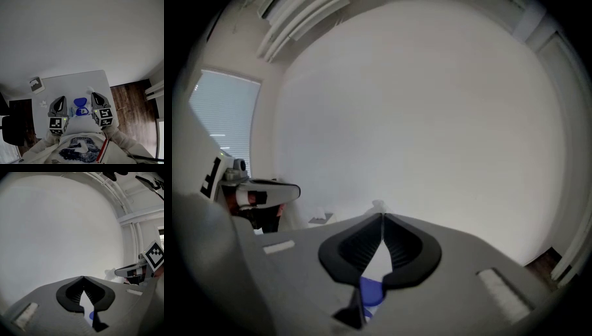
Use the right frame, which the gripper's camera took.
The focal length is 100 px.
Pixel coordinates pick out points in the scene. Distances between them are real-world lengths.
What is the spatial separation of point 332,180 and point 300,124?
49.4cm

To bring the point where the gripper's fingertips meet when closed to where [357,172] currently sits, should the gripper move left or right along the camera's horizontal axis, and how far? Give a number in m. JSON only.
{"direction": "left", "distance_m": 0.118}

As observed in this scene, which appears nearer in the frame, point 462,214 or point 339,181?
point 462,214

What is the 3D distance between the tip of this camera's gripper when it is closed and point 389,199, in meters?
0.319

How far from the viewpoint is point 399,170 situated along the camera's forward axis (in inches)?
15.18

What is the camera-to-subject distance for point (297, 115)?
55.7 cm

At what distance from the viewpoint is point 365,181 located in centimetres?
43.5

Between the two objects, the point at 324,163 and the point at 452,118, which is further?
the point at 324,163

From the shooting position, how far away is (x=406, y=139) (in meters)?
0.366

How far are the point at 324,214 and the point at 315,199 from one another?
0.396 feet

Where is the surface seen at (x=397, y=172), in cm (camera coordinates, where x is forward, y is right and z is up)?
(38.9, 5.1, -2.8)

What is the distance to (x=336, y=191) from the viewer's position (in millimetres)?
493

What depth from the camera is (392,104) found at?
0.366 m

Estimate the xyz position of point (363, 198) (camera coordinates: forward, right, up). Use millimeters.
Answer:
(448, -100, -151)

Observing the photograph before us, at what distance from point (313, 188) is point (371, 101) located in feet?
1.955

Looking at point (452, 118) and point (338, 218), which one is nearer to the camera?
point (452, 118)

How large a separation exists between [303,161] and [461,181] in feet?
2.860

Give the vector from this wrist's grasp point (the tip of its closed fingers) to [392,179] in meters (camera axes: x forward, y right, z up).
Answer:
(0.291, 0.038, -0.002)

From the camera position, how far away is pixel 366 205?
0.448 m

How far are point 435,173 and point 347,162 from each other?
384mm

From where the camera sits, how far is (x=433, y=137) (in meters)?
0.336

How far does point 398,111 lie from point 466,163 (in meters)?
0.327

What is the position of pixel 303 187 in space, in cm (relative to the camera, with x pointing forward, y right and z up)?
(57.2, -56.7, -15.1)

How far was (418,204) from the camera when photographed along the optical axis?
1.236 feet

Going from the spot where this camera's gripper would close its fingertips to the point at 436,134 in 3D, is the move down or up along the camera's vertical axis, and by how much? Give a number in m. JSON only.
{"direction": "up", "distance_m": 0.169}
